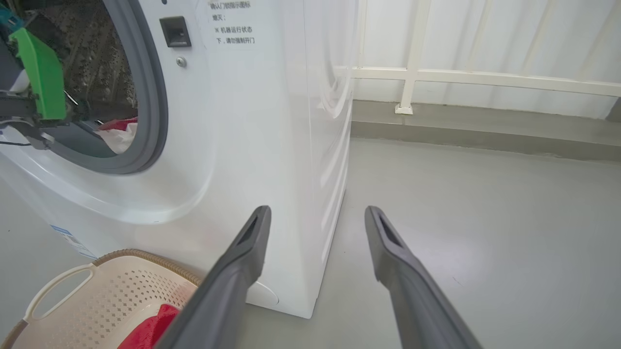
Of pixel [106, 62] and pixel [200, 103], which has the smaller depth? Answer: Pixel [200, 103]
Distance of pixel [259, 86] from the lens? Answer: About 17.0 centimeters
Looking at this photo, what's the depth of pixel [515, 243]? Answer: About 53.6 centimeters
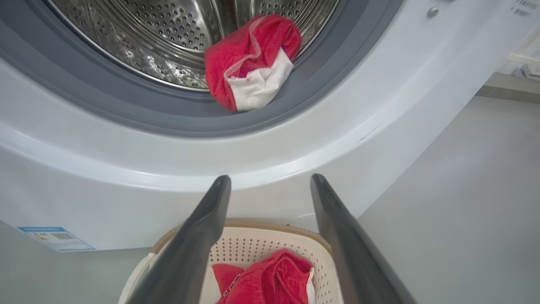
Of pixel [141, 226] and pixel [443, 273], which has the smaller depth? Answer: Pixel [141, 226]
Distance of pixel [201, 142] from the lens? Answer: About 23.4 centimeters
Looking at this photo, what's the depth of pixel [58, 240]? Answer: About 31.8 centimeters
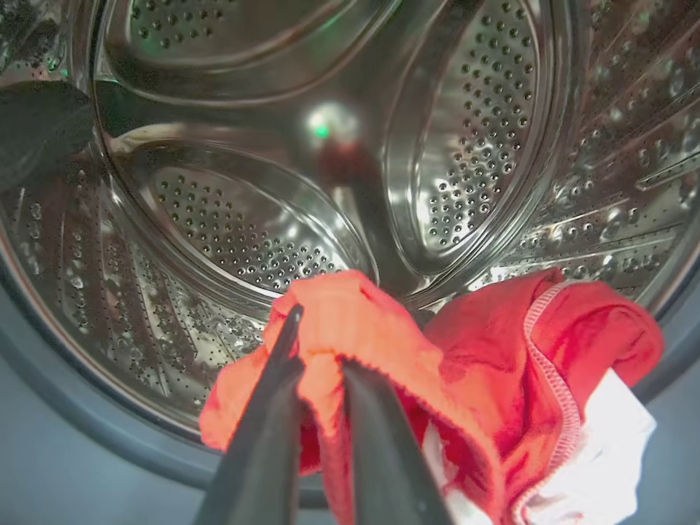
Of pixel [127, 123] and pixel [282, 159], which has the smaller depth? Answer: Pixel [127, 123]
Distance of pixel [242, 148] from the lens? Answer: About 36.8 centimeters
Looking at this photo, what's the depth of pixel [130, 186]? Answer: About 33.6 centimeters
